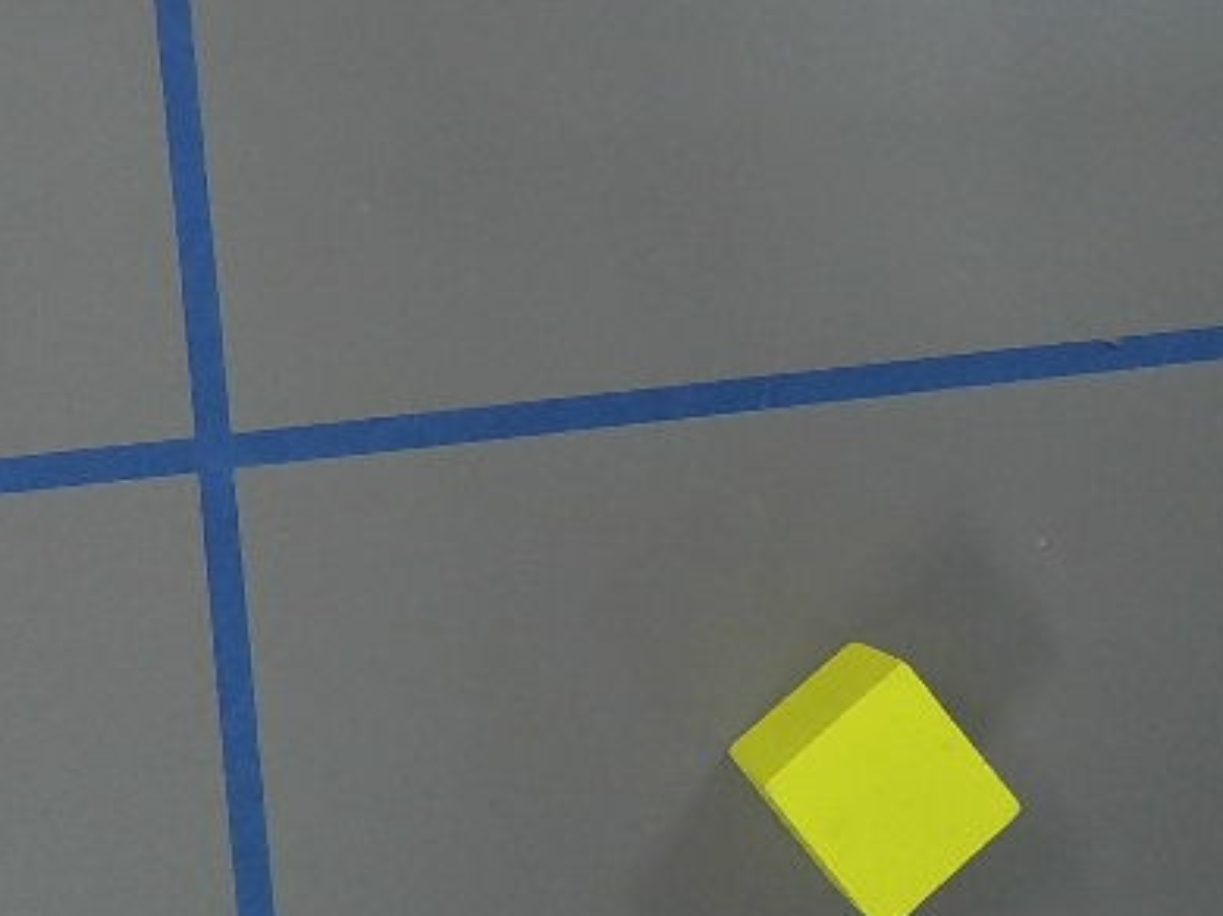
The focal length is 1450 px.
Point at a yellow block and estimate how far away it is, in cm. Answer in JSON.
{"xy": [863, 763], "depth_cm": 37.5}
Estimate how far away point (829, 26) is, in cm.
44.3
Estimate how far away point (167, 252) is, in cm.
42.0
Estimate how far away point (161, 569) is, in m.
0.412
